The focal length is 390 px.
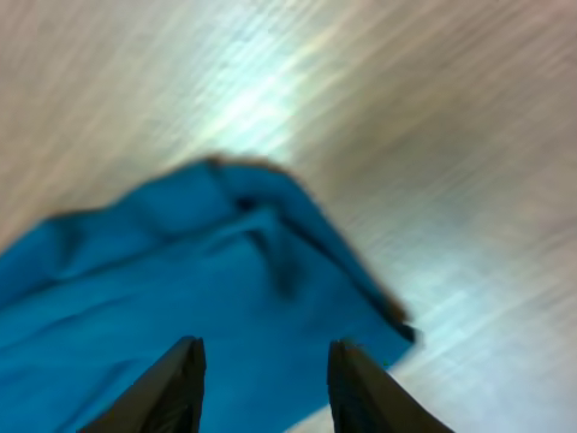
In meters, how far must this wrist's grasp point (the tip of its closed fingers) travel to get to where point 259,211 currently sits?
0.124

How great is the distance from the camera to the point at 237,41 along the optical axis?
19.3cm

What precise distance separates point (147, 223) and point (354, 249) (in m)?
0.119

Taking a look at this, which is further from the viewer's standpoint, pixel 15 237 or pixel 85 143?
pixel 15 237

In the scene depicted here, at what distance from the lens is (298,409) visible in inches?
9.35

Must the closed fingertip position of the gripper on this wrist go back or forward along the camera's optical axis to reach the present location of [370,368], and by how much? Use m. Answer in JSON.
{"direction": "back", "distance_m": 0.020}

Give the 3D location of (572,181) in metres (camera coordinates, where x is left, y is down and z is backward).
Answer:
(-0.144, -0.018, -0.206)

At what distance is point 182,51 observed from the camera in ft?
0.643

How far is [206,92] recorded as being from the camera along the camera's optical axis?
0.202m

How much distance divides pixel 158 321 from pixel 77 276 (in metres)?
0.057

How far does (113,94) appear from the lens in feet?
0.671

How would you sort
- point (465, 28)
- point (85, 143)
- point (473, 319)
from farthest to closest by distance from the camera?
point (473, 319), point (85, 143), point (465, 28)

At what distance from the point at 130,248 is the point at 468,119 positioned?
0.634ft

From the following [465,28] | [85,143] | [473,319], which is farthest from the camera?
[473,319]

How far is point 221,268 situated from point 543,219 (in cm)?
17.4

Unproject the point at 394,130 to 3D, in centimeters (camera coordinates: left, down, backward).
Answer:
(-5.4, -4.4, -20.3)

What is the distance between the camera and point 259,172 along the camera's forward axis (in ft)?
0.696

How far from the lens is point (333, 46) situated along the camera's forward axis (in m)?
0.192

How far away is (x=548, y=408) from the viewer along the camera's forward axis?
0.250 meters

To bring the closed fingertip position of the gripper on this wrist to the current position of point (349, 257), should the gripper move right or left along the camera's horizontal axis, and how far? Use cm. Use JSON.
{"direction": "right", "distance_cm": 4.0}

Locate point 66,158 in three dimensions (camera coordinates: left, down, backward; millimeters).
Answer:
(129, -34, -217)

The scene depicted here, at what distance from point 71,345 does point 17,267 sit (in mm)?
60

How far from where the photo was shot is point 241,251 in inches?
8.42

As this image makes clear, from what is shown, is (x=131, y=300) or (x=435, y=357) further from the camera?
(x=435, y=357)

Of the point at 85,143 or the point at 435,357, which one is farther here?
the point at 435,357

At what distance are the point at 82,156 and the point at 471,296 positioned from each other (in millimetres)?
238

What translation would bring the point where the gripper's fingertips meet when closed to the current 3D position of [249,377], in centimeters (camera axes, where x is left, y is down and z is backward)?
(1.8, 6.3, -14.0)
